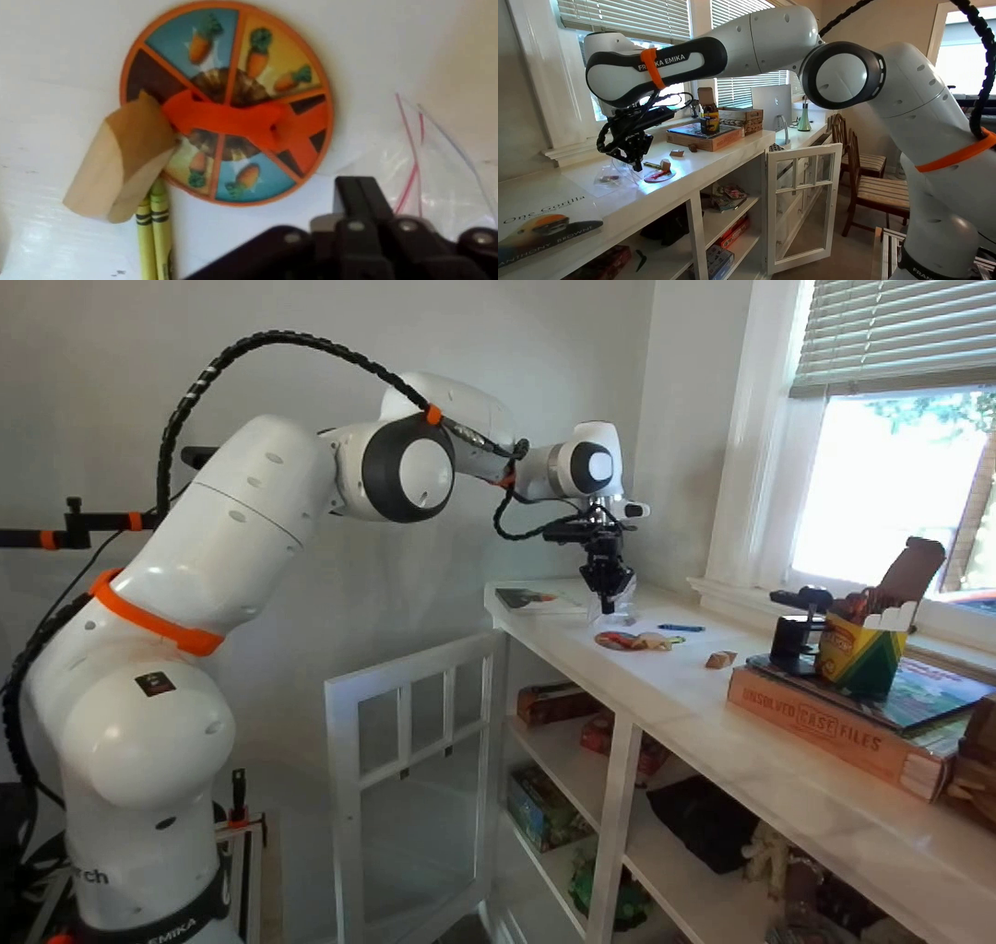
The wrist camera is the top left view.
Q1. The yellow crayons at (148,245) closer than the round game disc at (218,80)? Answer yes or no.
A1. no

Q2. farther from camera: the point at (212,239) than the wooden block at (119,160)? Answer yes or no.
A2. yes

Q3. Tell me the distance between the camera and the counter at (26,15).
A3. 203 millimetres

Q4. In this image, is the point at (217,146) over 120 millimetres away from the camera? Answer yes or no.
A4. yes

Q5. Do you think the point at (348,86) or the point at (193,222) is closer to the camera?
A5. the point at (348,86)

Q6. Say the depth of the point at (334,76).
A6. 189 millimetres

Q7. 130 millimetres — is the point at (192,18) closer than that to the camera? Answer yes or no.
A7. no

